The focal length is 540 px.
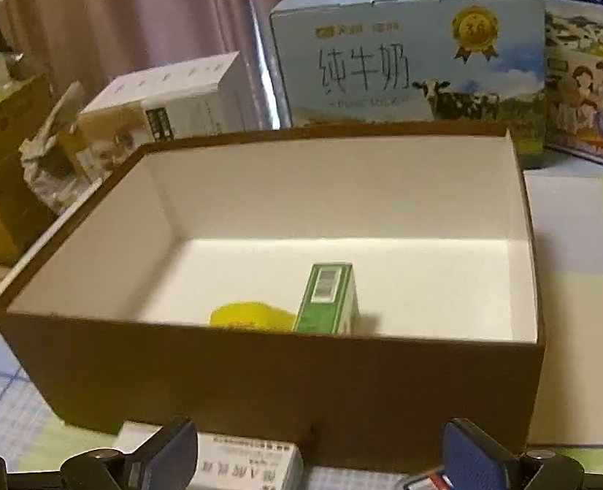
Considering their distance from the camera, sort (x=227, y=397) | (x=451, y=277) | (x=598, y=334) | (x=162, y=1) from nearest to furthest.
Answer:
(x=227, y=397) < (x=598, y=334) < (x=451, y=277) < (x=162, y=1)

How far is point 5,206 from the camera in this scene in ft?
3.821

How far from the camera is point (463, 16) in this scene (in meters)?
0.487

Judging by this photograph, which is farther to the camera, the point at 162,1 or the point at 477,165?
the point at 162,1

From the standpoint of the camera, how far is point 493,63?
1.670 ft

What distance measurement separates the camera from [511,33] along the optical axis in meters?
0.487

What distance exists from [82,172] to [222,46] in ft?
2.104

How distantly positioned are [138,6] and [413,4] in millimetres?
1341

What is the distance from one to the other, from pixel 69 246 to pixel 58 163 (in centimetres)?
90.6

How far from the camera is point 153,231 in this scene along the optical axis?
0.533 meters

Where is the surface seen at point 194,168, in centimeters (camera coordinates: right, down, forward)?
(-10.2, -7.4, 51.4)

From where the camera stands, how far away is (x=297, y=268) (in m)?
0.498

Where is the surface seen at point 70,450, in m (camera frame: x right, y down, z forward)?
(-0.177, 0.151, 0.368)

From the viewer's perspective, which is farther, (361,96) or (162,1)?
(162,1)

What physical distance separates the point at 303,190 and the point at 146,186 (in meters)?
0.155

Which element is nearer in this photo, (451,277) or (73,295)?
(73,295)

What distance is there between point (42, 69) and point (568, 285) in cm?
190.1

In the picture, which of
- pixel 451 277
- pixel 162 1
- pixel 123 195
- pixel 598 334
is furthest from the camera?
pixel 162 1

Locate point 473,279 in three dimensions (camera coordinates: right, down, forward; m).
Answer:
(0.144, 0.027, 0.442)

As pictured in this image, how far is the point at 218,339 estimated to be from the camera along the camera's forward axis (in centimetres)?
27.4

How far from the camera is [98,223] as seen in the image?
44.7 centimetres

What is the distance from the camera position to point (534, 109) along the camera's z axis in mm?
529

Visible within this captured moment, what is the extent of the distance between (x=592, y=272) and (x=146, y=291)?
407 mm
